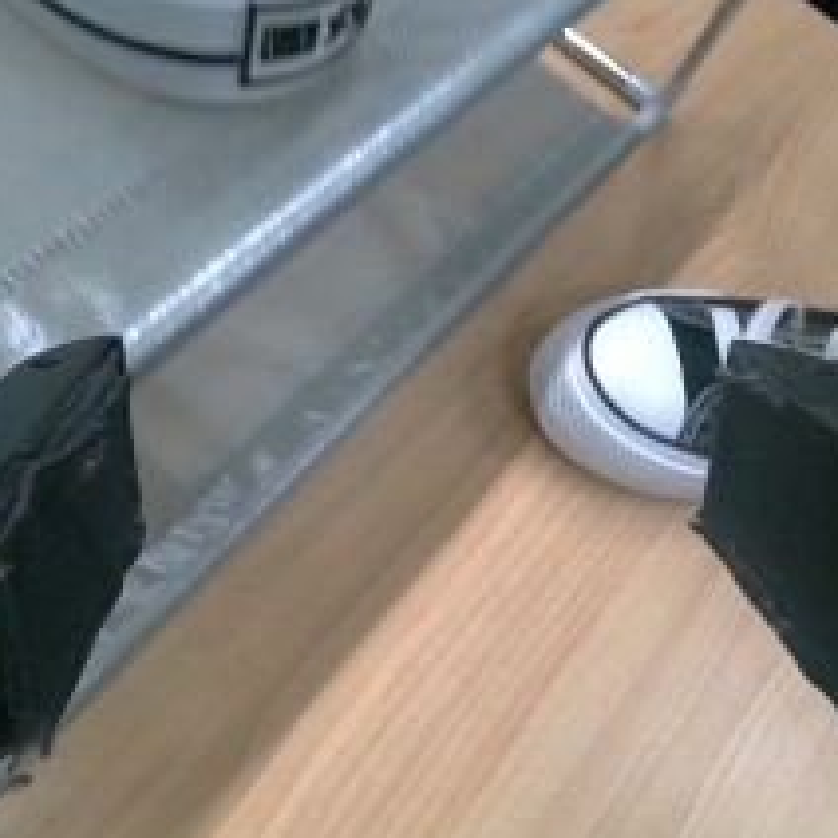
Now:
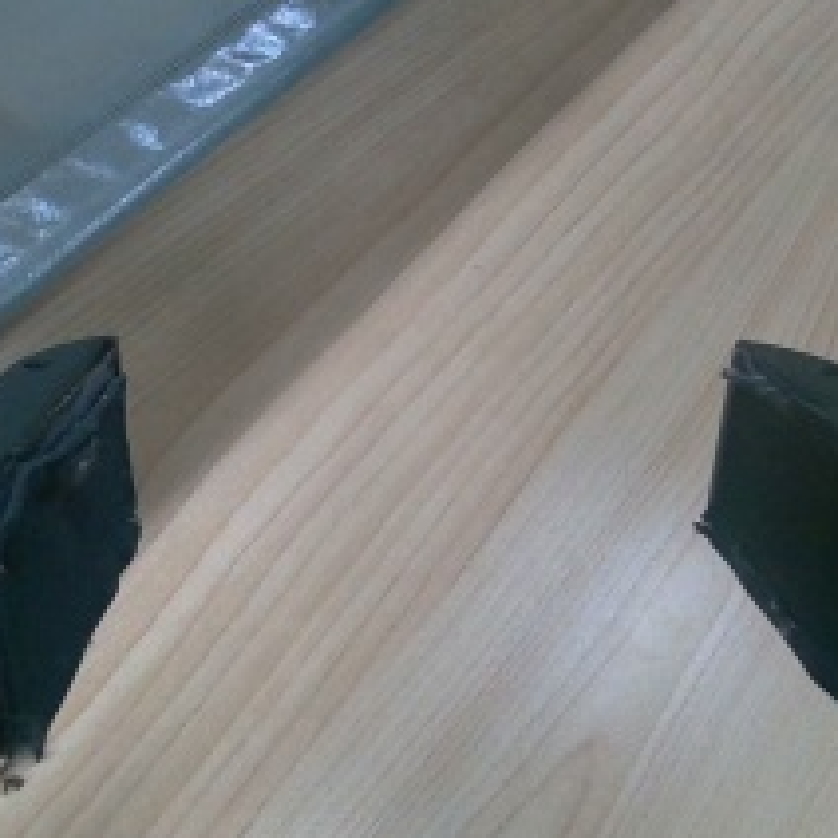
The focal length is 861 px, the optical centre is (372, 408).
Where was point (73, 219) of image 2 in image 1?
[202, 544]
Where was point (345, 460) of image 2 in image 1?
[393, 706]
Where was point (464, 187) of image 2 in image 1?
[474, 490]
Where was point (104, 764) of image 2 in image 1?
out of view
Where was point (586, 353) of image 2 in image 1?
[572, 611]
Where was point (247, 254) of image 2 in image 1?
[319, 557]
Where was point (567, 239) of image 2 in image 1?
[554, 522]
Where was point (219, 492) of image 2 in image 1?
[304, 735]
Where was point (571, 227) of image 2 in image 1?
[557, 512]
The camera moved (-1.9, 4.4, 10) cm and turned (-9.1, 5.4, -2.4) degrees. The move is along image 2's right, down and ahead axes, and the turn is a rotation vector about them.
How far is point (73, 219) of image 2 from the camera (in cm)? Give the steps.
Match in image 1: (202, 544)
Lens distortion: small
With the camera's turn undone = (202, 544) rotated by (9.1, -5.4, 2.4) degrees = (115, 399)
Disparity in y = 399 - 219 = 180 px
Pixels from centre = 399 - 408 = -9 px
Depth = (focal length * move down - pixels from centre * move ahead) / disparity = (861 * 4.4 - (-9) * 10) / 180 = (3788.4 - (-90)) / 180 = 3878.4 / 180 = 21.5 cm
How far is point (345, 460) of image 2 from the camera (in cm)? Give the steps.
Match in image 1: (393, 706)
Lens distortion: small
With the camera's turn undone = (393, 706) rotated by (9.1, -5.4, 2.4) degrees = (303, 559)
Disparity in y = 559 - 460 = 99 px
Pixels from centre = 559 - 408 = 151 px
Depth = (focal length * move down - pixels from centre * move ahead) / disparity = (861 * 4.4 - 151 * 10) / 99 = (3788.4 - 1510) / 99 = 2278.4 / 99 = 23.0 cm
